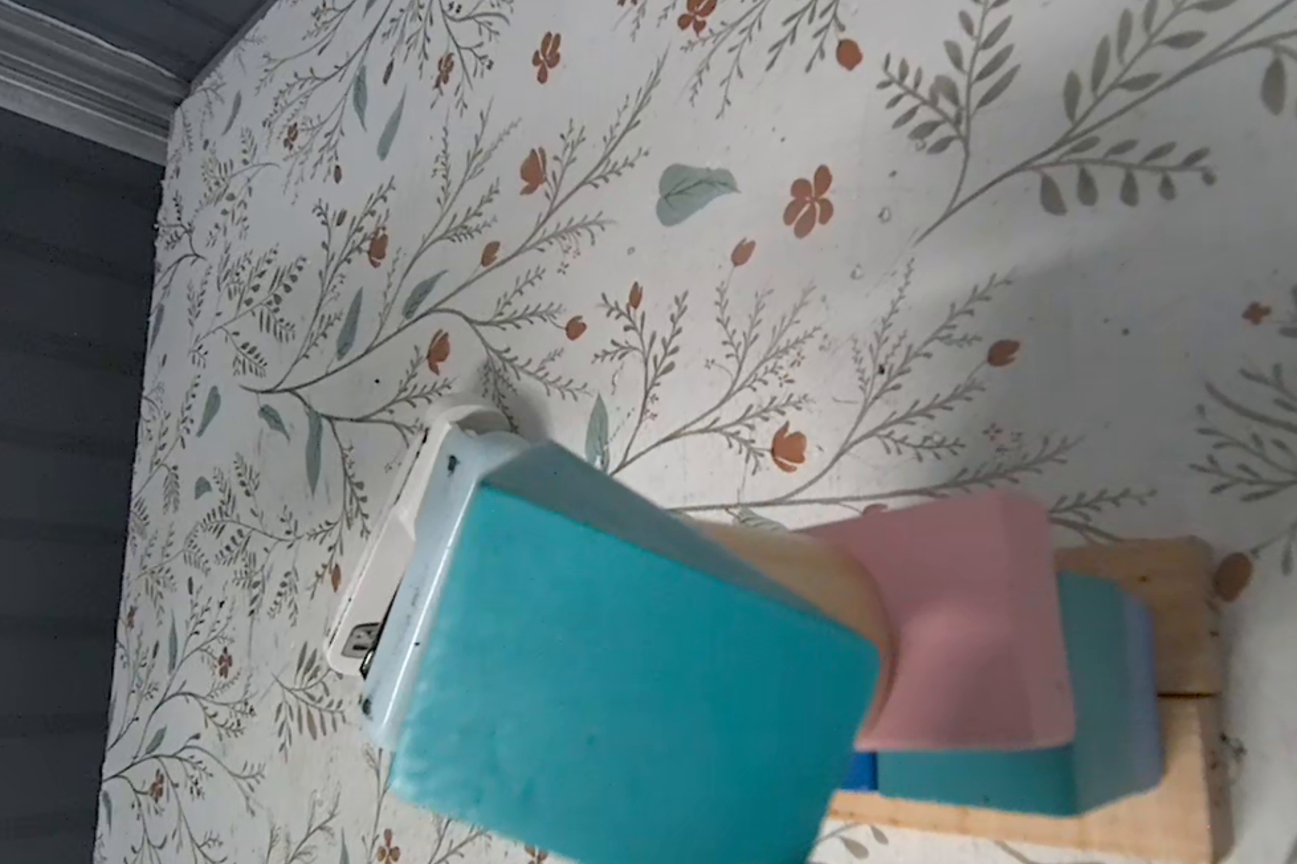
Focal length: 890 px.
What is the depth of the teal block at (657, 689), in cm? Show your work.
Real size ≈ 4.0 cm
Endpoints: (435, 607), (849, 760)
Apparent size = √((849 - 435)² + (760 - 607)²) = 441 px
Distance from the camera = focal length × real size / apparent size = 890 × 4.0 / 441 = 8.1 cm
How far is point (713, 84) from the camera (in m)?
0.261
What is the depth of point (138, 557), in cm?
51.8
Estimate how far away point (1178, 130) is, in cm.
17.4
